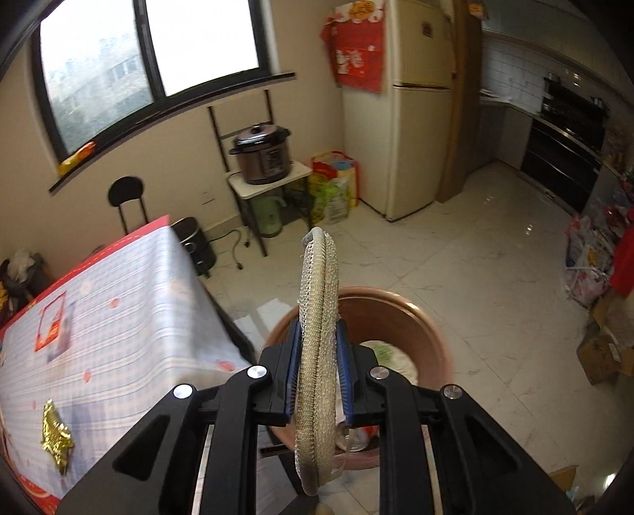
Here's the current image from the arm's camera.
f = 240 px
1. Compute the depth of pixel (x=380, y=303) in camera coordinates.
around 0.362 m
2. Estimate the real-world distance between pixel (x=377, y=303) and pixel (x=497, y=184).
around 2.343 m
3. Find the depth of pixel (x=377, y=303).
around 0.365 m
4. How far does the camera sit from pixel (x=117, y=290)?
around 0.378 m
5. How far from the camera would you say pixel (x=417, y=154) is?
around 1.222 m
